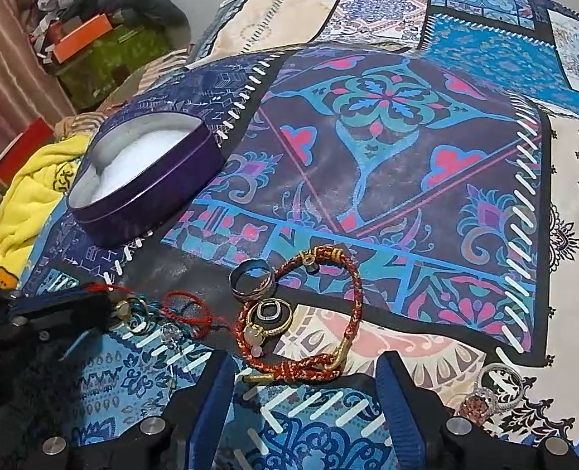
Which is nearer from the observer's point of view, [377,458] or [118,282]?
[377,458]

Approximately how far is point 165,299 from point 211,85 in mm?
198

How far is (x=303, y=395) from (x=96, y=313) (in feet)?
0.35

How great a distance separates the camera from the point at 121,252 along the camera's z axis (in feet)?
0.61

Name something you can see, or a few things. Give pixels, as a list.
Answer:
- braided red-and-gold bracelet (312, 319)

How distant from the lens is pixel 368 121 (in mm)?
194

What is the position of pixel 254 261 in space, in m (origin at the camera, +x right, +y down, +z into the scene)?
(-0.017, 0.013, 0.168)

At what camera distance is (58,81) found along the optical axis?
1384 millimetres

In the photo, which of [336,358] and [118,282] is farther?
[118,282]

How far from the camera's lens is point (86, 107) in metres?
1.50

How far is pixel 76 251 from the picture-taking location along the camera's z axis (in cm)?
19.7

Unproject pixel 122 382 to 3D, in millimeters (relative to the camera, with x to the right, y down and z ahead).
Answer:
(-76, 64, 131)

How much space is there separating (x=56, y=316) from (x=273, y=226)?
0.12m

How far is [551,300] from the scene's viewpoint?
0.12m

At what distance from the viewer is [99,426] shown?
0.381 feet

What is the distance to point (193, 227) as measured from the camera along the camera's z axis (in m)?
0.19

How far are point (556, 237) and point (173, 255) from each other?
0.20m

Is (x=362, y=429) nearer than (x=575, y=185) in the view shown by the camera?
Yes
